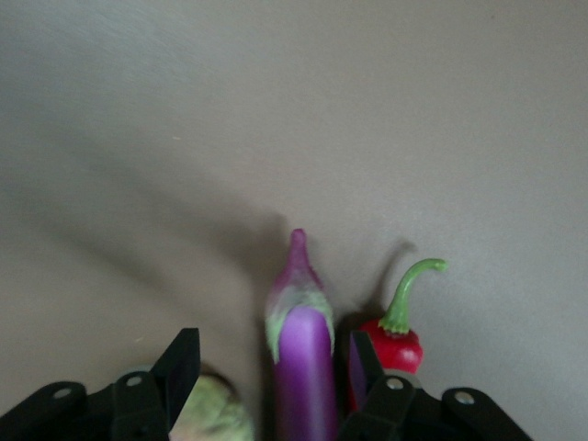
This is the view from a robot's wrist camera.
true distance point (360,67) to point (304,338) - 14.8cm.
distance camera to the fuzzy fruit located at (212,419) - 19.4cm.
the chili located at (397,344) z-depth - 19.8cm.
3D distance between the chili located at (397,344) and the fuzzy fruit located at (212,419) - 11.0cm.
